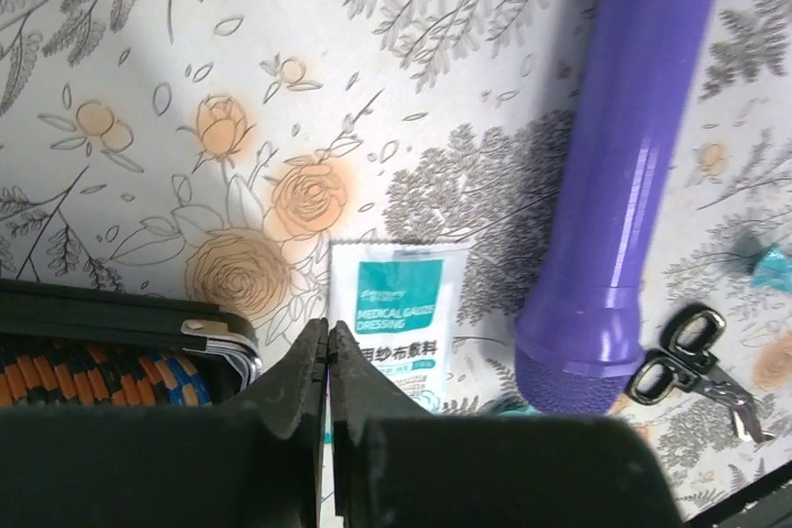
Suppose someone mistakenly exchanged the positions of the gauze dressing packet at column 394, row 297 and the purple cylinder at column 579, row 351. Would the gauze dressing packet at column 394, row 297 end up on the right or left of the purple cylinder at column 579, row 351 from this camera's view?
Right
Suppose a half-photo thumbnail must include the purple cylinder at column 579, row 351. Which half, left or right, should it show?
Right
